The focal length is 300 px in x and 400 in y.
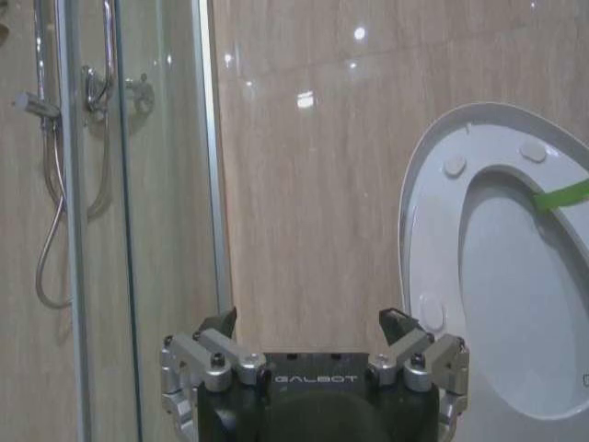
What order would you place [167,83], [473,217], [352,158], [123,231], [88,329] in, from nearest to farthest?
[88,329]
[123,231]
[473,217]
[167,83]
[352,158]

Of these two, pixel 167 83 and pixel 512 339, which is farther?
pixel 167 83

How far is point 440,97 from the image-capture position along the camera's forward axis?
0.826 meters

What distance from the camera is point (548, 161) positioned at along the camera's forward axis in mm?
519

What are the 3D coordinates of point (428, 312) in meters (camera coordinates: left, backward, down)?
(-0.211, -0.479, 0.109)

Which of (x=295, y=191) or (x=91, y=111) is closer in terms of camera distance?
(x=91, y=111)

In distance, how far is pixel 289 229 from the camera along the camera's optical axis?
833mm

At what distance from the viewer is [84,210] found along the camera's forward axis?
0.411 m

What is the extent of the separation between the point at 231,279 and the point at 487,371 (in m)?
0.615

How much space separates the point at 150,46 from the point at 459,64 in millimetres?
785

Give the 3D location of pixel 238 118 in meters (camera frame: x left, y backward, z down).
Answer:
(0.171, -0.880, -0.230)

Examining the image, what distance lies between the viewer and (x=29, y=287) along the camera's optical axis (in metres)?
0.920

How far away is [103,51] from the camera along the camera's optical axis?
0.473 m

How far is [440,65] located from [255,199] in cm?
59.0

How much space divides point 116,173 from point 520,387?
0.698m

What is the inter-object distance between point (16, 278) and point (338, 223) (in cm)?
100.0

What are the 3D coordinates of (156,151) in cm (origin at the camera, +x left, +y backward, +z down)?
(28.1, -59.8, -10.7)

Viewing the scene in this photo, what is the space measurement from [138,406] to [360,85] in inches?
30.38

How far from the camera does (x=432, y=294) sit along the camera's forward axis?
0.490 metres

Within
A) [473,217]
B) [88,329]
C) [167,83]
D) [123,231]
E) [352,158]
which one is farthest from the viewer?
[352,158]

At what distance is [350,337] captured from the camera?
784mm

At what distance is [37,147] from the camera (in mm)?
939
